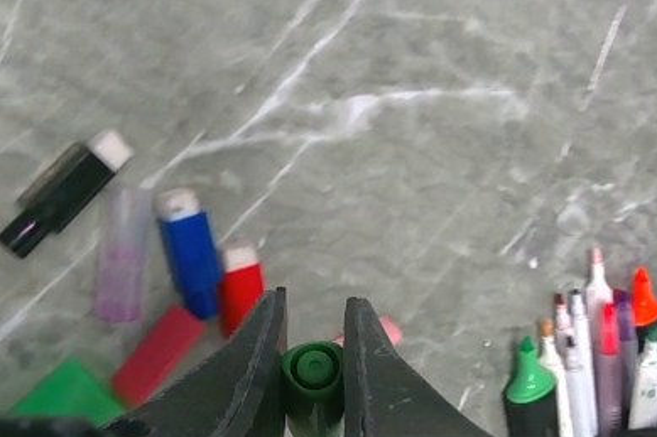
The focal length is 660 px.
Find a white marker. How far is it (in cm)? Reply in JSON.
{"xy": [646, 404], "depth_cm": 32.8}
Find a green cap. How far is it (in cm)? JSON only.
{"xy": [532, 380], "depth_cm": 29.6}
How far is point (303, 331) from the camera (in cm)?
23.6
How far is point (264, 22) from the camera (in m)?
0.21
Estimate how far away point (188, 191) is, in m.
0.20
